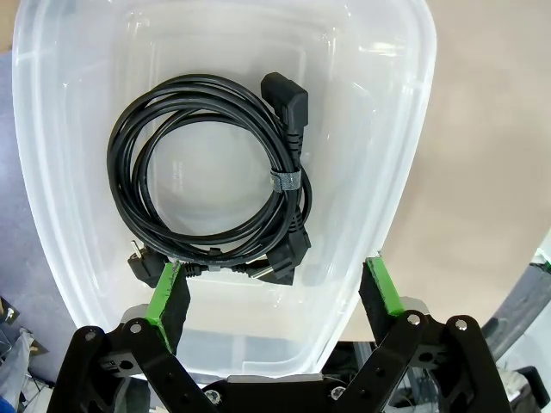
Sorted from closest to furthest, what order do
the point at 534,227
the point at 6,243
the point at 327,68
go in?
the point at 327,68 → the point at 534,227 → the point at 6,243

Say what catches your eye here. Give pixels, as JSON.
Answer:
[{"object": "clear plastic bin", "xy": [405, 172]}]

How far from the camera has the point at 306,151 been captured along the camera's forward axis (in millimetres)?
254

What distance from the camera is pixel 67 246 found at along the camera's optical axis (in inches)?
7.47

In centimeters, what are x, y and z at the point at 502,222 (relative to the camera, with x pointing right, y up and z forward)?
(28.3, -1.4, 31.6)

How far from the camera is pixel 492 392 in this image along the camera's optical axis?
0.061 metres

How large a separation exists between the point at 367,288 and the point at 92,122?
0.211 m

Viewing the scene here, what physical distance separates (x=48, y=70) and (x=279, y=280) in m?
0.253

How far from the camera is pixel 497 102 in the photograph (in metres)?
0.236

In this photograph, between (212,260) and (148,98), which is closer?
(148,98)

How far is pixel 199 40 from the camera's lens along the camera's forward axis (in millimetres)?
200

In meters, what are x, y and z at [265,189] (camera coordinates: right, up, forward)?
(-0.008, 0.019, 0.266)

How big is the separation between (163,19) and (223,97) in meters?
0.080

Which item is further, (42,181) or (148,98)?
(148,98)

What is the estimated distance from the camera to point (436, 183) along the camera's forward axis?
285 millimetres

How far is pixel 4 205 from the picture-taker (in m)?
1.233

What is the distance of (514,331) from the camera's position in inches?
74.10

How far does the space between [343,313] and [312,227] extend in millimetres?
98
